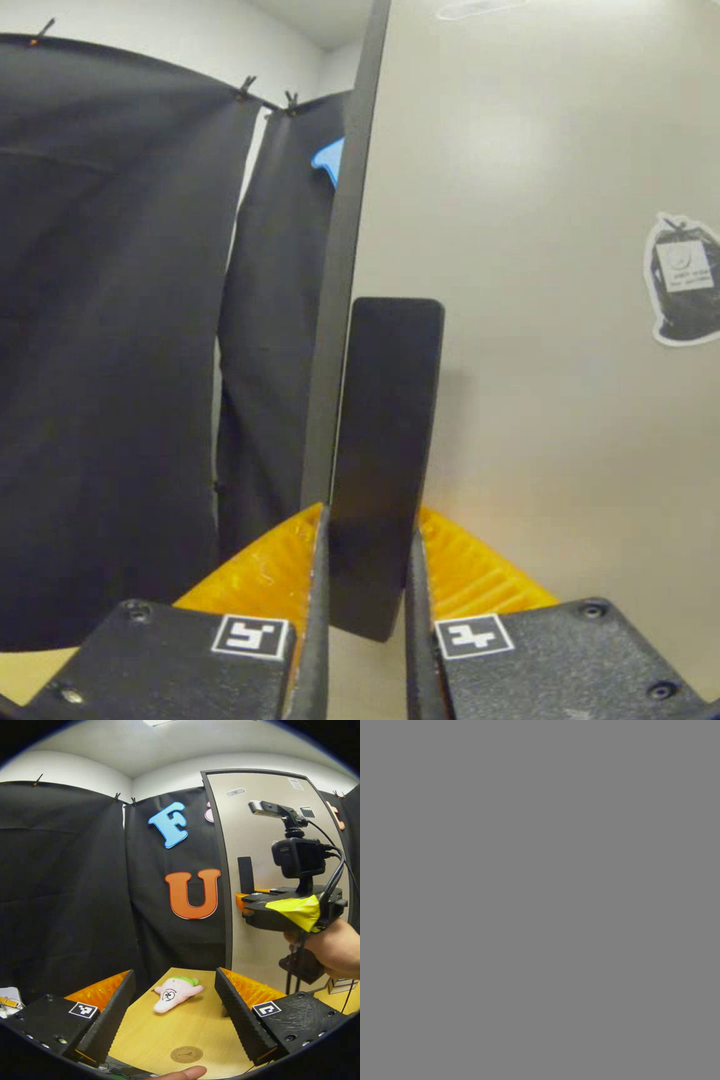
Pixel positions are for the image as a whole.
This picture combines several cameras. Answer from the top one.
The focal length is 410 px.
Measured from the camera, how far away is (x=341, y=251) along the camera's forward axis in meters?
0.179

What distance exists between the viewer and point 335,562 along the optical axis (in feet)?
0.410

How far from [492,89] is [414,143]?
54 mm

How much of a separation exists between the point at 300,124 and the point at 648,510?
4.046 feet

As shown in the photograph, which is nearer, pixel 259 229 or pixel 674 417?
pixel 674 417

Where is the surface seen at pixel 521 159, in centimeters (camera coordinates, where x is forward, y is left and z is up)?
(13.9, -6.8, 9.6)

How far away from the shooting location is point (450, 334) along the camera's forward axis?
0.501 feet

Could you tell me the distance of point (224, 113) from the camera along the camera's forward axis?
2.853ft

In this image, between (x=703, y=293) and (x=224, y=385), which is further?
(x=224, y=385)

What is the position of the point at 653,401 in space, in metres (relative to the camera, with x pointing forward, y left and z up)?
(0.111, -0.102, -0.016)

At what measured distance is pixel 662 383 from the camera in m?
0.110

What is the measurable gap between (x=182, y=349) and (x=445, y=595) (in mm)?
934

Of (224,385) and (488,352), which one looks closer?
(488,352)

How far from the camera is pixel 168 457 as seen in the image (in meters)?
0.849

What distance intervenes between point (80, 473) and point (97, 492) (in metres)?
0.068

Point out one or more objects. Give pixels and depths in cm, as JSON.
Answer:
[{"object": "black vertical handle", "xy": [379, 434], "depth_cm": 12.0}, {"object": "tall grey cabinet door", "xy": [624, 423], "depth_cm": 11.7}]

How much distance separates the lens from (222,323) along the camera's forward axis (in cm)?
100.6

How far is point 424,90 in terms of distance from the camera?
16.2 centimetres
